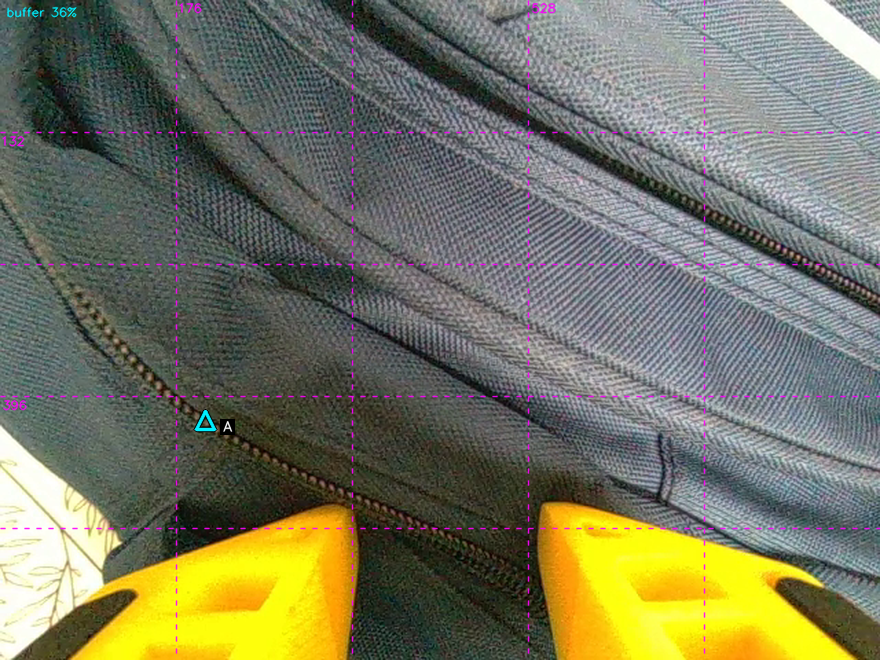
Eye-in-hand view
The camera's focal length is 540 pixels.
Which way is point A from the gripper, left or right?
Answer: Left
